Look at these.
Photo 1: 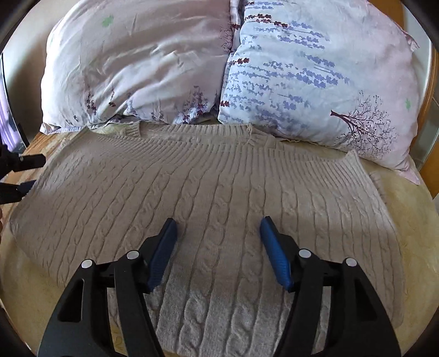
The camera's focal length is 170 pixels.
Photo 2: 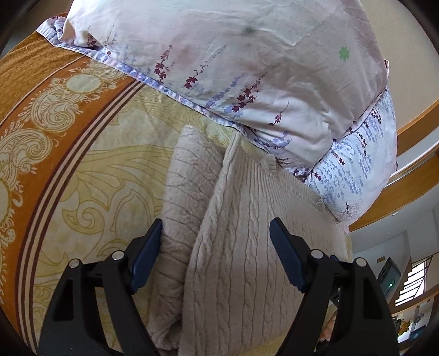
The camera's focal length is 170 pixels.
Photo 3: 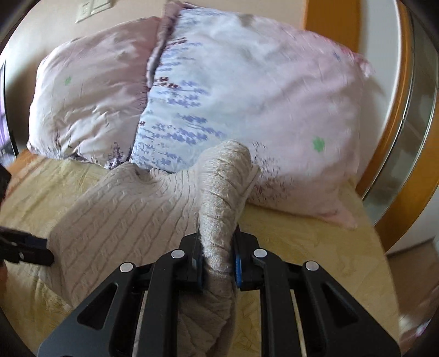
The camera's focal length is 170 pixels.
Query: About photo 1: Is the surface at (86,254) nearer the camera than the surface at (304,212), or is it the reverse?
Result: The surface at (86,254)
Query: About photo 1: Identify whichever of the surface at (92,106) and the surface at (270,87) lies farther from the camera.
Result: The surface at (92,106)
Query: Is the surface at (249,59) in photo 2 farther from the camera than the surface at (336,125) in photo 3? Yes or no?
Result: No
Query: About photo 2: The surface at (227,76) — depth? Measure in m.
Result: Around 0.156 metres
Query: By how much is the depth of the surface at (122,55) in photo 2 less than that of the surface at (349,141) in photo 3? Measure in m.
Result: 0.096 metres
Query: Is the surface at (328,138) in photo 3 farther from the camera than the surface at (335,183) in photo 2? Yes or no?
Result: No
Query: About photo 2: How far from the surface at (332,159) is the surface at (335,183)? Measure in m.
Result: Around 0.054 metres
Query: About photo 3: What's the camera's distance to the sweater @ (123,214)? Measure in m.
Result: Around 0.150 metres
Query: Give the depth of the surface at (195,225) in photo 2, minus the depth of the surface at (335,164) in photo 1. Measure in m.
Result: -0.052 metres
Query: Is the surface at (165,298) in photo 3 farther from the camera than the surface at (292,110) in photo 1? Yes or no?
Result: No
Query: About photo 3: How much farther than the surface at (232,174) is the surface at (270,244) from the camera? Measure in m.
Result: Around 0.123 metres
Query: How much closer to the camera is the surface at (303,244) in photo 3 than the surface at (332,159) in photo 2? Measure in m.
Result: 0.076 metres
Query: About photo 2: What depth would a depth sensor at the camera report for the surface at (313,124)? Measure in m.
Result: Around 0.226 metres
